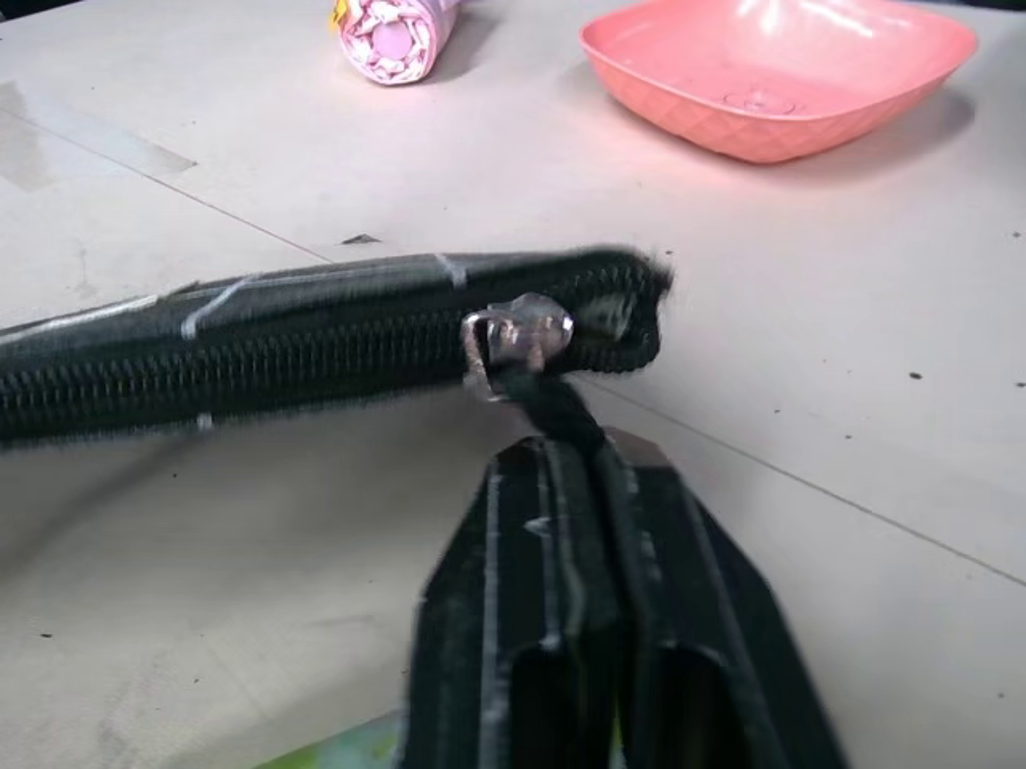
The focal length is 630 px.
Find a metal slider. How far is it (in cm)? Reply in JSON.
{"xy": [513, 340], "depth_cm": 8.5}
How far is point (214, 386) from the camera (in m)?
0.083
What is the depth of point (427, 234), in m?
0.241
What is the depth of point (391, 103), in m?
0.337
